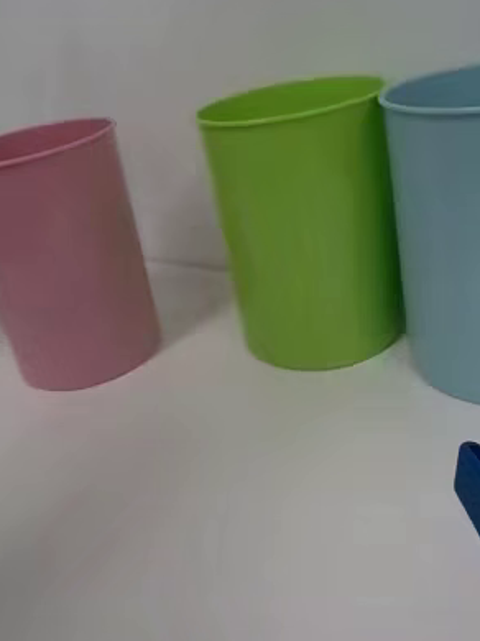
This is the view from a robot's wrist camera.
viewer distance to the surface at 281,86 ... 22.1 in
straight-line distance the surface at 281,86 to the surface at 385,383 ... 10.7 in
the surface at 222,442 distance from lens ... 19.2 in
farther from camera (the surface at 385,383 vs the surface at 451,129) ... the surface at 385,383
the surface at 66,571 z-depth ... 15.8 in
